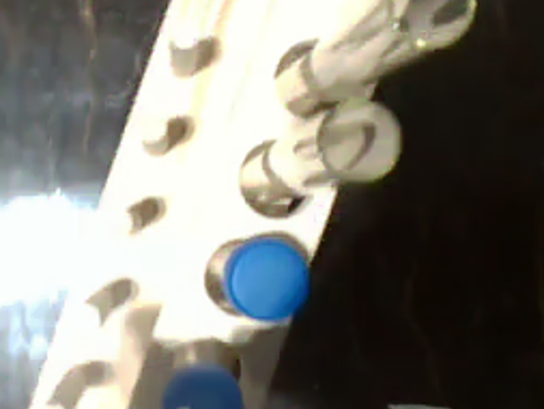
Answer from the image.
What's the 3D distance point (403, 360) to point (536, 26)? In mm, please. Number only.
122

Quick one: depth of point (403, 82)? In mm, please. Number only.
345

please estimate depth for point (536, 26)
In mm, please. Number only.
351

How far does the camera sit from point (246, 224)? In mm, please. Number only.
258

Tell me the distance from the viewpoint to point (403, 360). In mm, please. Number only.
346

